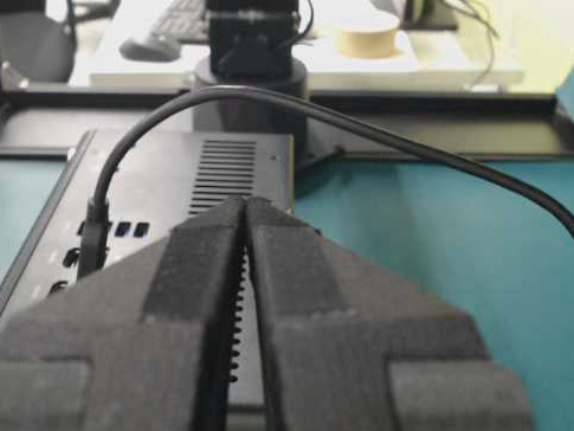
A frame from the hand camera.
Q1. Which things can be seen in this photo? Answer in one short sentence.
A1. A grey box with vents and ports, a black cable, a keyboard, a mouse, a roll of tape and dark gripper fingers are in view.

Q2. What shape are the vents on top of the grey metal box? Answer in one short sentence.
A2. They are long, narrow slots.

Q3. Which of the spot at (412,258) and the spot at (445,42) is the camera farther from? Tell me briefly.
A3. That would be the spot at (445,42).

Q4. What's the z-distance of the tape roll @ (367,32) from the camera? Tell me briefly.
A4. Depth: 42.5 in.

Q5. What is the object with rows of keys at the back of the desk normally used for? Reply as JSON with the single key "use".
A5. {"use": "typing text and commands into a computer"}

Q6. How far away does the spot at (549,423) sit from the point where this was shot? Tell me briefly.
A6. About 20.2 in.

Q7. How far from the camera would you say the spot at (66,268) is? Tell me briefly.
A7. That's 12.2 in.

